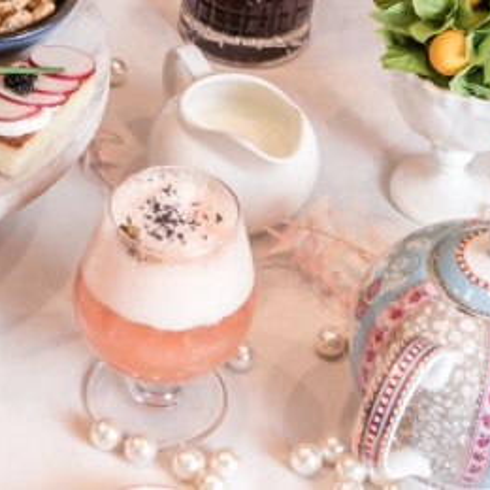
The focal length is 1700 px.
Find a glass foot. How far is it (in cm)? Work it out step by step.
Pixel: (157, 406)
Edge pixels: (83, 394), (225, 415)
Size in the image = √((225 − 83)² + (415 − 394)²) = 144 px
Real size ≈ 7.1 cm
Distance = focal length × real size / size in the image = 1700 × 7.1 / 144 = 83.8 cm
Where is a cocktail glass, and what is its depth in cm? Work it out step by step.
Pixel: (164, 302)
Edge pixels: (157, 441), (176, 170)
Size in the image = √((176 − 157)² + (441 − 170)²) = 272 px
Real size ≈ 12.2 cm
Distance = focal length × real size / size in the image = 1700 × 12.2 / 272 = 76.2 cm
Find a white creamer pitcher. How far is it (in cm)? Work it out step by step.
Pixel: (236, 136)
Edge pixels: (164, 74), (308, 198)
Size in the image = √((308 − 164)² + (198 − 74)²) = 190 px
Real size ≈ 10.0 cm
Distance = focal length × real size / size in the image = 1700 × 10.0 / 190 = 89.5 cm
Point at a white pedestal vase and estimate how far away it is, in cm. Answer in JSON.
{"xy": [457, 146], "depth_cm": 89.9}
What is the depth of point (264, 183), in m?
0.88
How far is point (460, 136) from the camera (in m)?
0.89
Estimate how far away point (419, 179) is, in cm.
94.3
